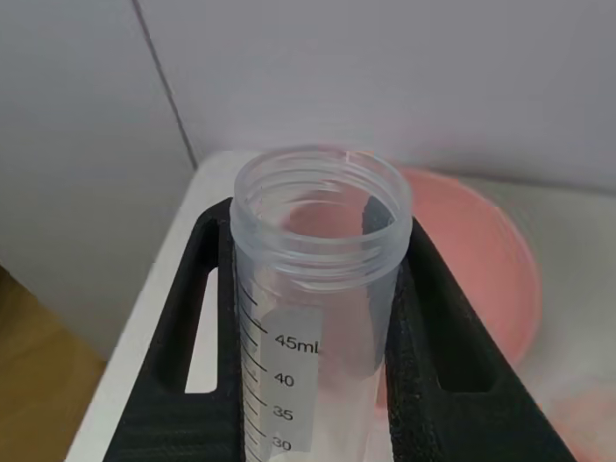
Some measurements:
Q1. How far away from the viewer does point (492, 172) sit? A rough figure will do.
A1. Around 43 centimeters.

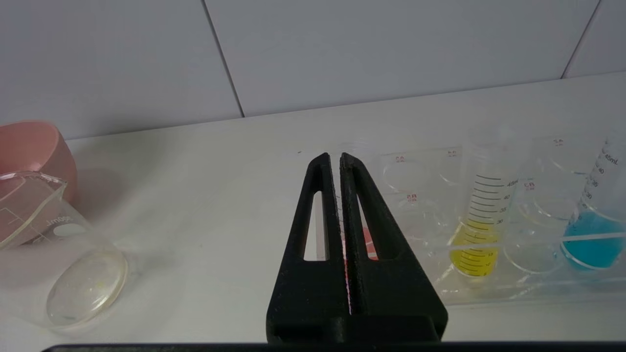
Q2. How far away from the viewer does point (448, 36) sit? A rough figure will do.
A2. Around 34 centimeters.

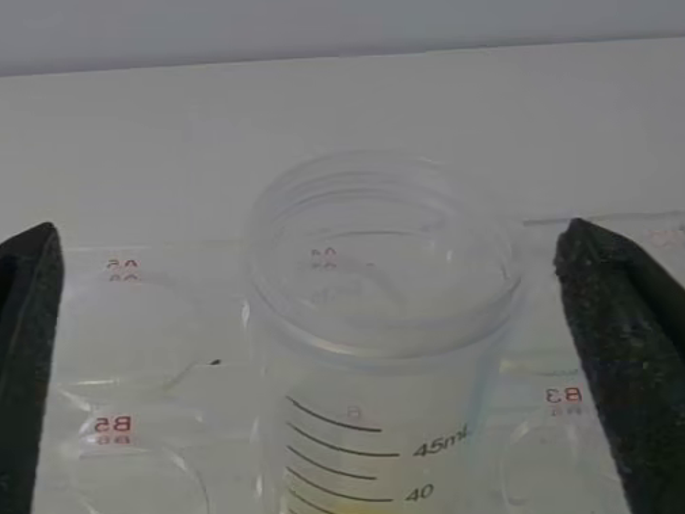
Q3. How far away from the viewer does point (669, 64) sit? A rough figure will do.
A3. Around 36 centimeters.

